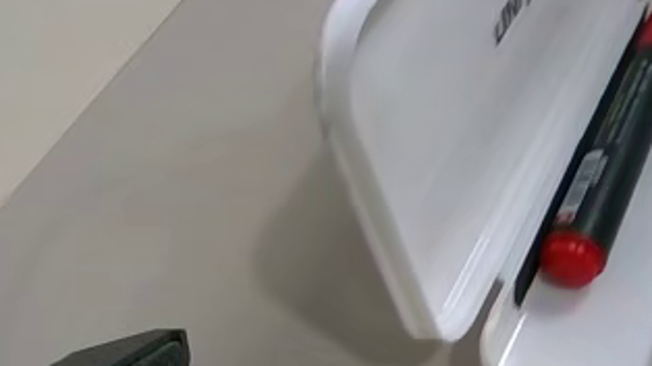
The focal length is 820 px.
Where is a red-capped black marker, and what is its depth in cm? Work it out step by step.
Position in the image: (590, 211)
Edge pixels: (595, 133), (646, 152)
Size in pixels = √((646 − 595)² + (152 − 133)²) = 54 px
True size ≈ 1.5 cm
Depth = focal length × true size / size in pixels = 820 × 1.5 / 54 = 22.8 cm
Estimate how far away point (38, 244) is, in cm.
24.8
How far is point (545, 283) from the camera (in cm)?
21.4
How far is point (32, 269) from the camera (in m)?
0.241
